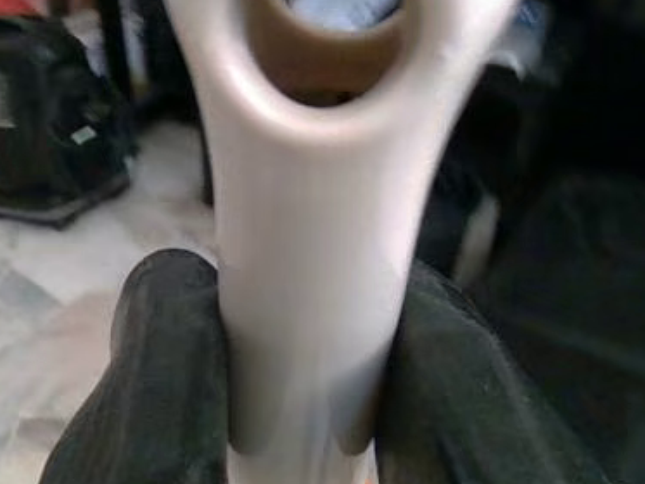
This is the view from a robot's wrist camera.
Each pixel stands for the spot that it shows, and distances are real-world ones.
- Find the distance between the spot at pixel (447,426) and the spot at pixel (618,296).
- 1.003 meters.
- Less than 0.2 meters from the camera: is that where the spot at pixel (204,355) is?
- Yes.
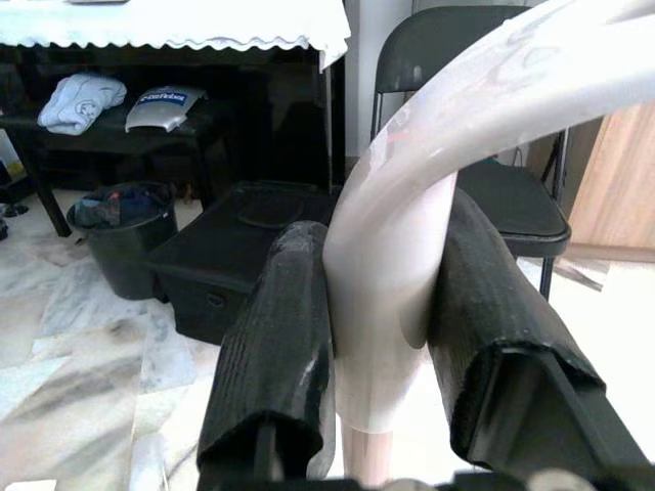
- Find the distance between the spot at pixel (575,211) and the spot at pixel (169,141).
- 1.185 meters.
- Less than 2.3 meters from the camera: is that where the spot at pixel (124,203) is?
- Yes.
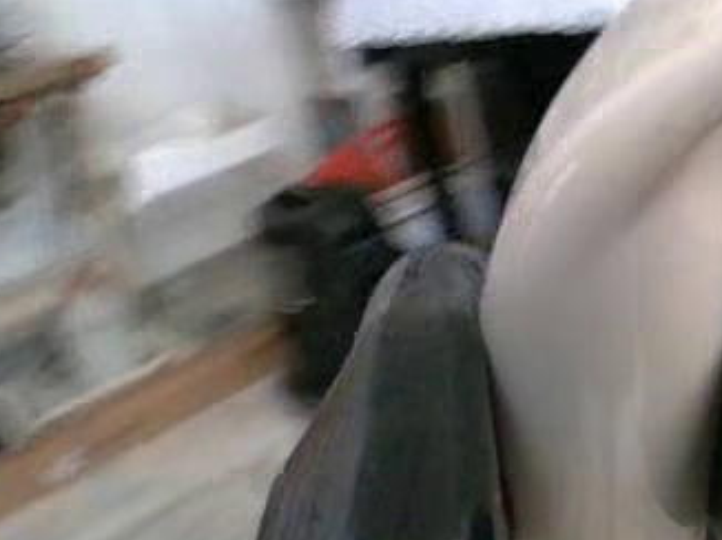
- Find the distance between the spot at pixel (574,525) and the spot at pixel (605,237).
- 0.031 meters.
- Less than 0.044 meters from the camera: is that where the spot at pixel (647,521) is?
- No.
